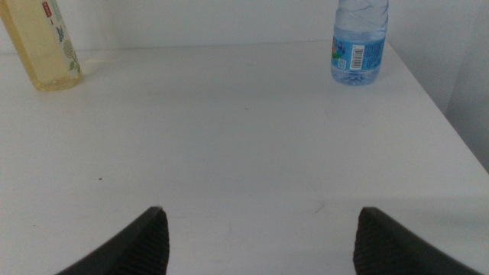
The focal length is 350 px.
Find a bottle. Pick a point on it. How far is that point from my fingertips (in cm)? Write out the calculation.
Where the fingertips would meet: pixel (263, 229), depth ≈ 11.9 cm
Bottle: pixel (31, 16), depth ≈ 44.2 cm
Ahead = object depth - fingertip depth = 44.2 - 11.9 = 32.3 cm
Right of the fingertips ≈ -27.8 cm
Down from the fingertips ≈ -18.6 cm
Total distance = √(ahead² + right² + down²) = √(32.3² + (-27.8)² + (-18.6)²) = 46.5 cm
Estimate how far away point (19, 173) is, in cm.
35.7
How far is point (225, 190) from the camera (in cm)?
32.1
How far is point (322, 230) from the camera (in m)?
0.278
